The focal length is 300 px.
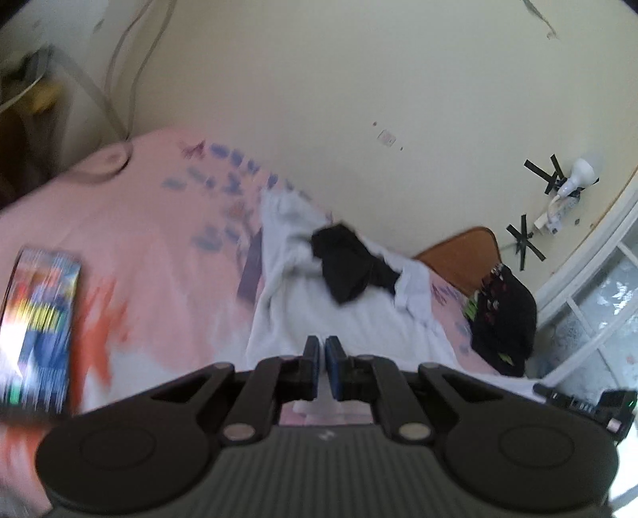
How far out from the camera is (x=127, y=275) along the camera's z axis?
23.6 cm

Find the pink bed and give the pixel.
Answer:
(139, 223)

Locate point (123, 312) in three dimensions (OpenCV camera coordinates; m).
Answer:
(-0.174, 0.038, 0.210)

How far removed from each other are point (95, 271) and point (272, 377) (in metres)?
0.24

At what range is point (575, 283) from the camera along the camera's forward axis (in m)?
0.72

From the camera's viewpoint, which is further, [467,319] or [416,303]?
[467,319]

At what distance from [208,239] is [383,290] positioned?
0.30 m

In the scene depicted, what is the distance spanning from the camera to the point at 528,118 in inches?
19.63

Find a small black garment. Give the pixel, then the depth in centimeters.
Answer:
(350, 273), 41.7 centimeters

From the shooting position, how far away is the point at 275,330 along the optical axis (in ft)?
0.98

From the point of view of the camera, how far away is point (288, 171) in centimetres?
58.9

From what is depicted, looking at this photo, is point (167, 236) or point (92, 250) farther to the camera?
point (167, 236)

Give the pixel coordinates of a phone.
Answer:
(38, 330)

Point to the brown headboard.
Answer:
(459, 255)

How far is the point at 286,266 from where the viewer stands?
37.5 centimetres

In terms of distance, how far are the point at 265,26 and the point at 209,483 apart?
2.023ft

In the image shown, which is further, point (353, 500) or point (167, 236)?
point (167, 236)

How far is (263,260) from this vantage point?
379 millimetres

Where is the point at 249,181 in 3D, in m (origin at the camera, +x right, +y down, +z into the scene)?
(-0.146, -0.168, 0.537)

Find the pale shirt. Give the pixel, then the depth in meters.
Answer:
(359,319), 0.407 meters

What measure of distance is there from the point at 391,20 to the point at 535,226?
62.4 centimetres

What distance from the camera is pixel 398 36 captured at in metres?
0.42
